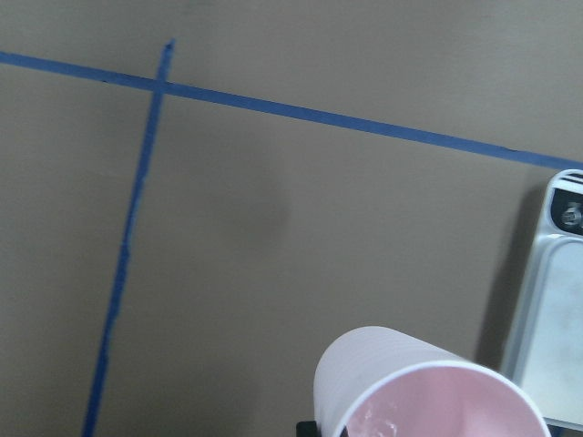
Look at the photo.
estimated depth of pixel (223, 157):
0.360 m.
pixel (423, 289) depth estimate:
0.362 m.
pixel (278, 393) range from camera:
0.363 m.
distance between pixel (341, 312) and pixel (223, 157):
0.166 m.
